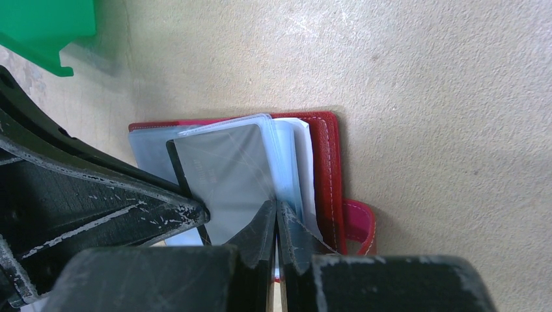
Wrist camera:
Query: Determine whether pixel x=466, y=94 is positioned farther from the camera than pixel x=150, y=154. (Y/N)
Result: N
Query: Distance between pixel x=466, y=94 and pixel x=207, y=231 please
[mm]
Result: 148
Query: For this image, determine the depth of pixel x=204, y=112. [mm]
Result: 165
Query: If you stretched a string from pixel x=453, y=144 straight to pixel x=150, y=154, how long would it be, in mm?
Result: 169
